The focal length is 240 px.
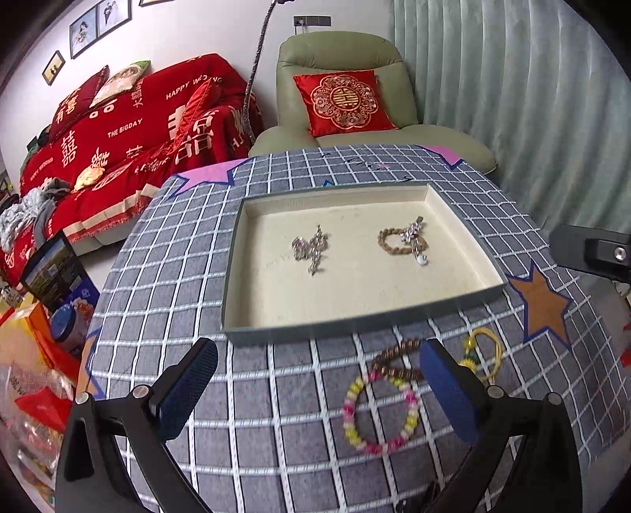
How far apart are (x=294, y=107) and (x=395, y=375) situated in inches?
48.28

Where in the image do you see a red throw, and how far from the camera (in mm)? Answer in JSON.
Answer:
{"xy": [138, 118], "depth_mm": 1011}

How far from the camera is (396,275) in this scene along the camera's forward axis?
0.850 ft

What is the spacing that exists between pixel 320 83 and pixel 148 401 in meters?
1.241

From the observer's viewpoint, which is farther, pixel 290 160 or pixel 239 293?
pixel 290 160

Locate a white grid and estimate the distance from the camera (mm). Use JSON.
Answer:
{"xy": [275, 394], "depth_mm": 182}

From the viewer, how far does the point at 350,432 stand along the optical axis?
0.154 meters

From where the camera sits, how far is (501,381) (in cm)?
16.7

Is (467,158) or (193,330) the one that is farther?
(467,158)

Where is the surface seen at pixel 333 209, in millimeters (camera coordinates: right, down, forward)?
(21, -89, 348)

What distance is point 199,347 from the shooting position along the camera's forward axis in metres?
0.092

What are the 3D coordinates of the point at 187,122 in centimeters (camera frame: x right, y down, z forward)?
(-59.0, -66.3, 83.4)

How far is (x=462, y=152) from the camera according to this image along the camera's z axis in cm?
75.2

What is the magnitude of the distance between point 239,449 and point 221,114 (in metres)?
1.000

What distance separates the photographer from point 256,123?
4.121ft

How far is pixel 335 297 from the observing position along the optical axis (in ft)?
0.800

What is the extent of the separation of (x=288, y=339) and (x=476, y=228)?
31.8 cm

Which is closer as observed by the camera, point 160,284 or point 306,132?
point 160,284

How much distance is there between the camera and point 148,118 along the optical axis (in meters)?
1.038
